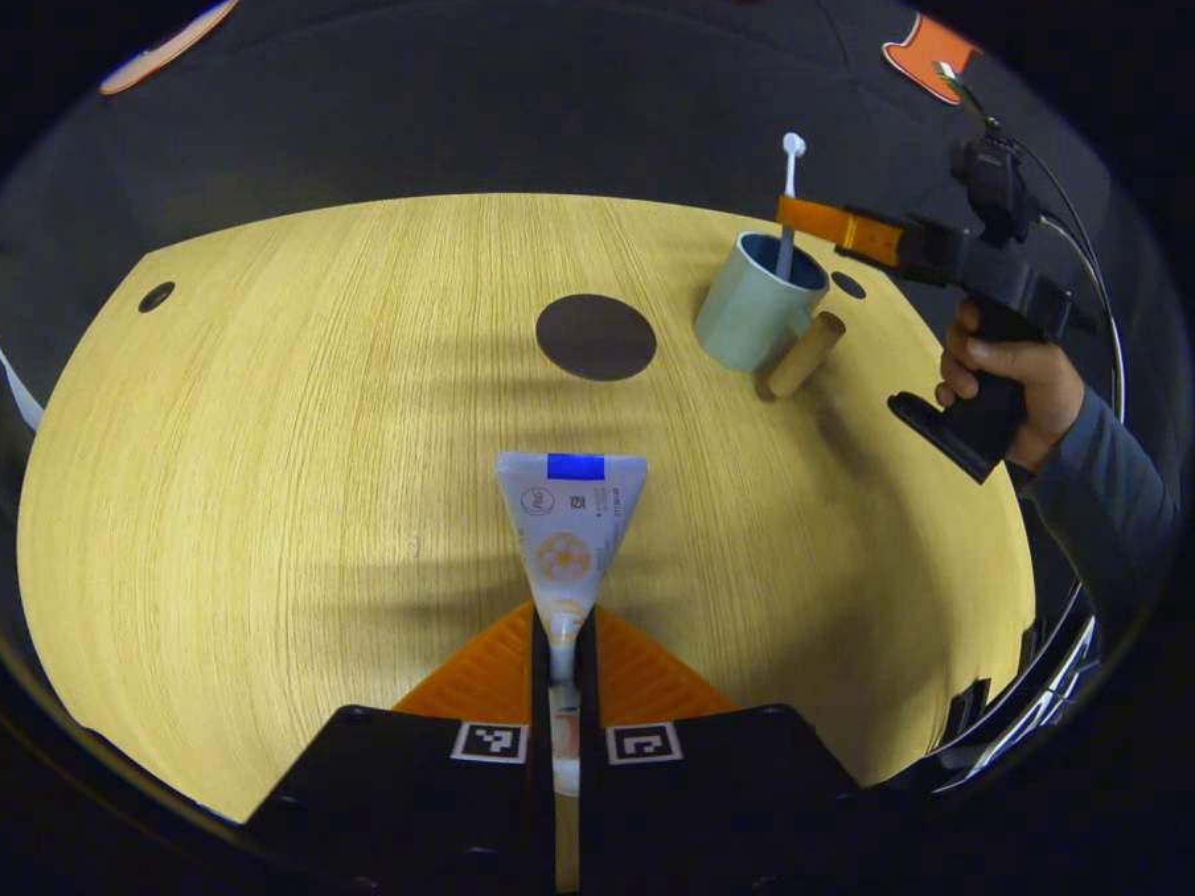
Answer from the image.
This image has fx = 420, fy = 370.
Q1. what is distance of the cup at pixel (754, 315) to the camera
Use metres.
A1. 0.315 metres

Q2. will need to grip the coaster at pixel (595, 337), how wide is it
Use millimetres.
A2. 111 millimetres

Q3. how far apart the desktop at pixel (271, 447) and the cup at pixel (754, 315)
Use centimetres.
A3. 41.0 centimetres

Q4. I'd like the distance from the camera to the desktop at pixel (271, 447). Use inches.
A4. 11.0 inches

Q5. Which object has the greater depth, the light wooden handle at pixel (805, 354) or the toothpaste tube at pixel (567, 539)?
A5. the light wooden handle

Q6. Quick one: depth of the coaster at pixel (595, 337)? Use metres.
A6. 0.372 metres

